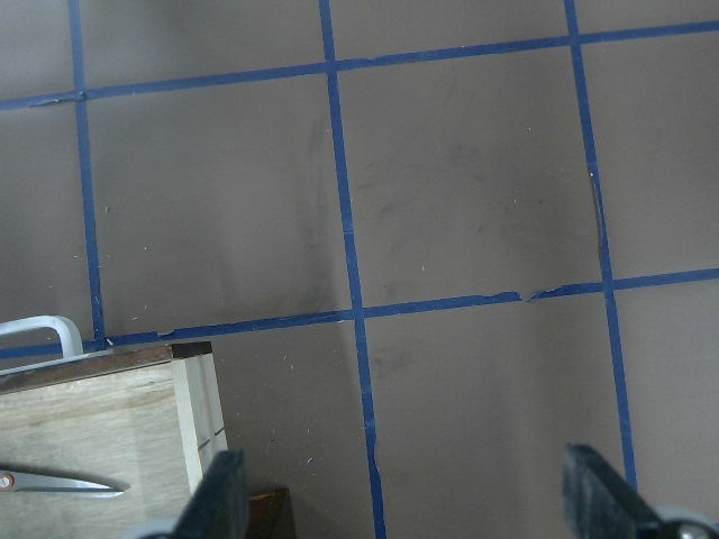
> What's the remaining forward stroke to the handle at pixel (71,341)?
17.3 cm
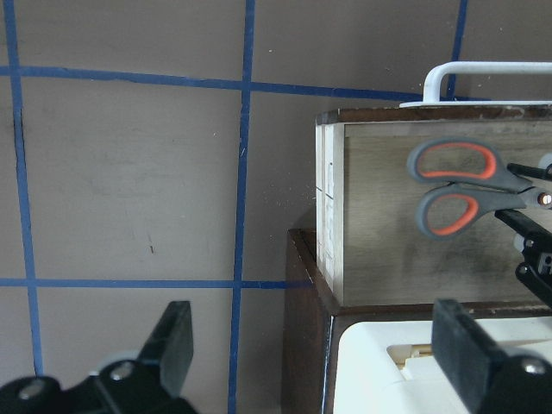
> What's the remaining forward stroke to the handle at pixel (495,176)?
17.7 cm
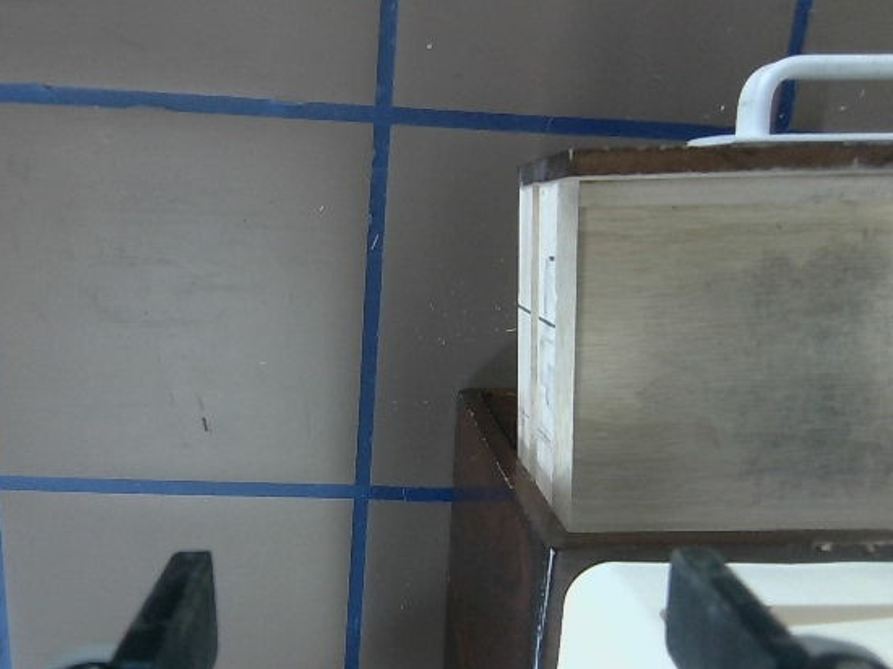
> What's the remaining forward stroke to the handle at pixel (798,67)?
16.4 cm
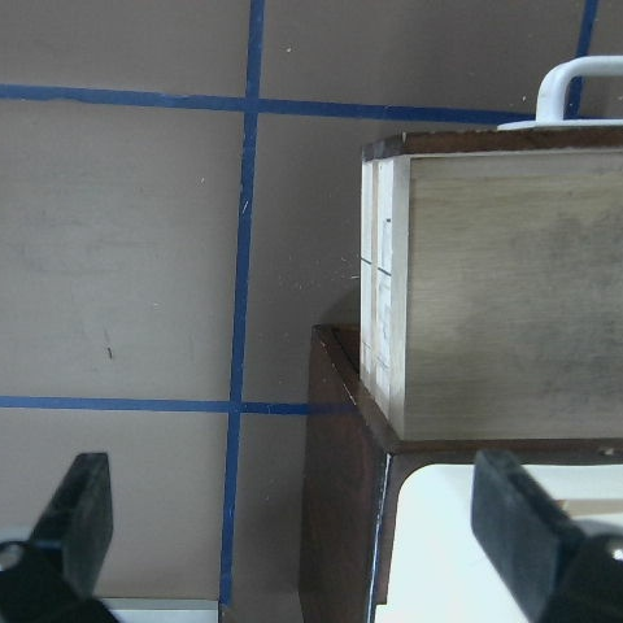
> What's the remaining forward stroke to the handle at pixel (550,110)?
16.2 cm
